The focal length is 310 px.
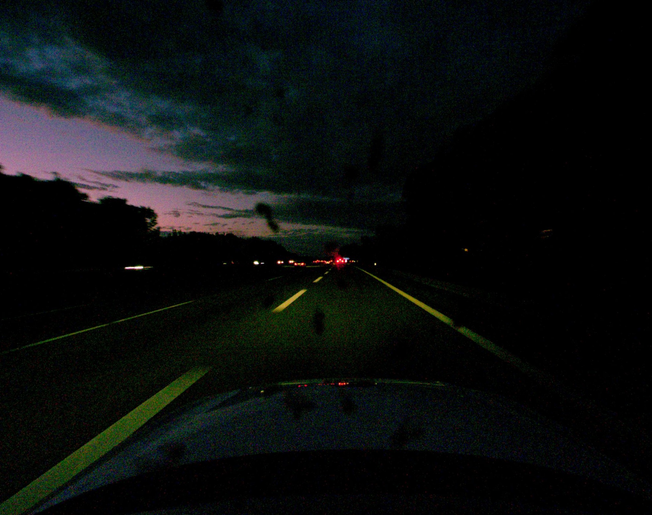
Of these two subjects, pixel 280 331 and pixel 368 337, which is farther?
pixel 280 331

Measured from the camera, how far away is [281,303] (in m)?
11.1

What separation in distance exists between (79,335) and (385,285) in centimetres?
1352

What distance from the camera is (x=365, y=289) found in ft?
51.0

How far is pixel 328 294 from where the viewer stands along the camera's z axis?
13.9 meters

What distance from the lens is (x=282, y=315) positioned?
343 inches

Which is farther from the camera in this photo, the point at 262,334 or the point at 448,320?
the point at 448,320

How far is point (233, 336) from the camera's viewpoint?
254 inches

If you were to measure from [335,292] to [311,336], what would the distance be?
815 centimetres

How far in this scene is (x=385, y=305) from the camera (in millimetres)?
10006

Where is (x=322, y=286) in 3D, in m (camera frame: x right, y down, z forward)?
(-0.19, 1.66, 18.00)

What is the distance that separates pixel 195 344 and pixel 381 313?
4784mm

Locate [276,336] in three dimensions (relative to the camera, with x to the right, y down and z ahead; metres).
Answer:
(-0.99, 1.58, 6.44)

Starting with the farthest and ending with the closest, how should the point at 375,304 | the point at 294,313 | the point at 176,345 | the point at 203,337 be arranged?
the point at 375,304 > the point at 294,313 > the point at 203,337 > the point at 176,345

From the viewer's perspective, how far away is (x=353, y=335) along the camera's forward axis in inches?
246

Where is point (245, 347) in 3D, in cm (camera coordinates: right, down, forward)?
(-142, 158, 566)

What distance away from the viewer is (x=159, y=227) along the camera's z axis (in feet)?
256

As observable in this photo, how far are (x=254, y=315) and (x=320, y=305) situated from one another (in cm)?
242

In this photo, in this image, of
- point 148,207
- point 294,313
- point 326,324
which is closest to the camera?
point 326,324

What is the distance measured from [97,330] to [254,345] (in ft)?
13.6

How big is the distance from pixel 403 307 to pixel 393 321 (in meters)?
2.37

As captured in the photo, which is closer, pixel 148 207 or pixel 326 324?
pixel 326 324

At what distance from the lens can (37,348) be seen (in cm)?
602
